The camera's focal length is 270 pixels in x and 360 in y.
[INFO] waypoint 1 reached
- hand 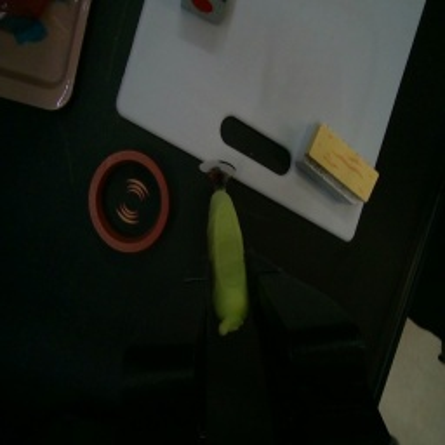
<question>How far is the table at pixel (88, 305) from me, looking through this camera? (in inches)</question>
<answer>10.2 in.</answer>
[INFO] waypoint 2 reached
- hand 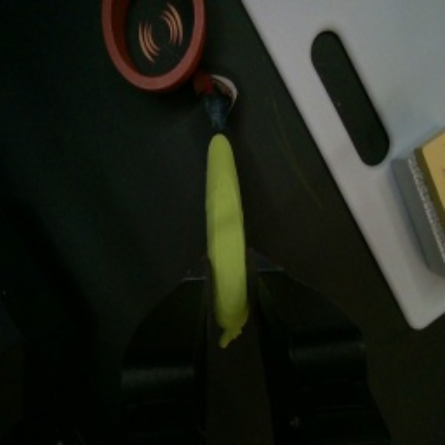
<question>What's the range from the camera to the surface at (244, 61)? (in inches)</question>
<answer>7.8 in.</answer>
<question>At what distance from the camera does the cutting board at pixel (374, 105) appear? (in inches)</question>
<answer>7.5 in.</answer>
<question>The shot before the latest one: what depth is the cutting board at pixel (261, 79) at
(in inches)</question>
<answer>10.5 in.</answer>
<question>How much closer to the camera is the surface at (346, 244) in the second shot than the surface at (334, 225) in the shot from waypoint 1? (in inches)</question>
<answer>3.8 in.</answer>
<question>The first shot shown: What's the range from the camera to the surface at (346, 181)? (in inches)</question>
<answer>10.2 in.</answer>
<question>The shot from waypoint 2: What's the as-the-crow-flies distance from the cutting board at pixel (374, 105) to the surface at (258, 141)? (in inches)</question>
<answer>3.3 in.</answer>
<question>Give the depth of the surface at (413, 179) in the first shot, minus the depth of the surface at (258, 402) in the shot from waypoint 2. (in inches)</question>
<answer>3.5 in.</answer>
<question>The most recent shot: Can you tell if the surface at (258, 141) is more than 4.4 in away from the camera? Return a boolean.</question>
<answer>True</answer>
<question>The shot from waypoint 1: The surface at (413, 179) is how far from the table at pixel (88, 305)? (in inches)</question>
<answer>14.3 in.</answer>
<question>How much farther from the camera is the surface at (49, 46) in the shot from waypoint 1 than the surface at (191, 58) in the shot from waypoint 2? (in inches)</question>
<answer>2.3 in.</answer>
